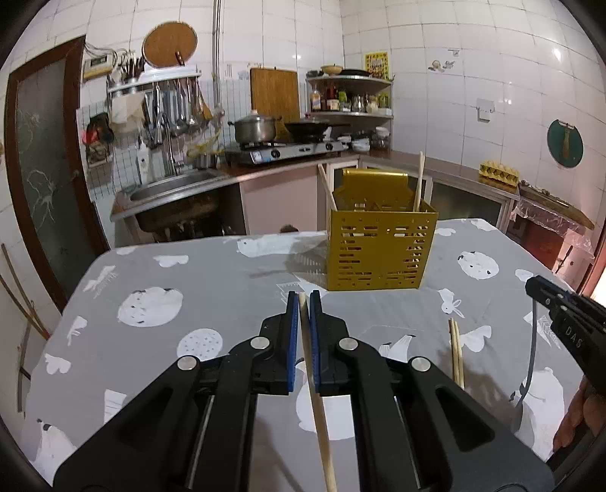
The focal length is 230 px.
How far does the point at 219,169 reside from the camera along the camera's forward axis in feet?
4.030

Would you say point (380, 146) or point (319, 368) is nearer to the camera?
point (319, 368)

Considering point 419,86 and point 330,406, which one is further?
point 419,86

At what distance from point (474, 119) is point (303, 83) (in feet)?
4.632

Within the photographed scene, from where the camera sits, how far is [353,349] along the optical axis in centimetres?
7.0

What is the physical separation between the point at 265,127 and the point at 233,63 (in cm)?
65.2

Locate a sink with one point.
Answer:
(178, 186)

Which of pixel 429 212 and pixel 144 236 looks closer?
pixel 429 212

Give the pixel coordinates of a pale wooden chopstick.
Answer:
[316, 409]

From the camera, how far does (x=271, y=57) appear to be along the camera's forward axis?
138.5 cm

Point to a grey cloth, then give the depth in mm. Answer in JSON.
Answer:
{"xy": [212, 276], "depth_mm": 372}

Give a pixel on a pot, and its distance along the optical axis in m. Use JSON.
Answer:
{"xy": [256, 129], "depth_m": 1.186}

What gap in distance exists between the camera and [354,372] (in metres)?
0.063

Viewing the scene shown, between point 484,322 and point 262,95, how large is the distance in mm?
1791

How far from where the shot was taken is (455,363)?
0.206 metres

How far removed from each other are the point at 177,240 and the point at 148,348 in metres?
1.231

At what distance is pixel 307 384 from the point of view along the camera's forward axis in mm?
212

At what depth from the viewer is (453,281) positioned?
13.31 inches

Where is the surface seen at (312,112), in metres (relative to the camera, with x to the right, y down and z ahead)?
(0.083, -1.091, 1.768)

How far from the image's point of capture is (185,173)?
1218 millimetres

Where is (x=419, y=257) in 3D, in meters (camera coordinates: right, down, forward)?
(0.172, 0.023, 0.314)

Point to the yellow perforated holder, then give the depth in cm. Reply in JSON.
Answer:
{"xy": [379, 250], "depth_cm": 31.0}
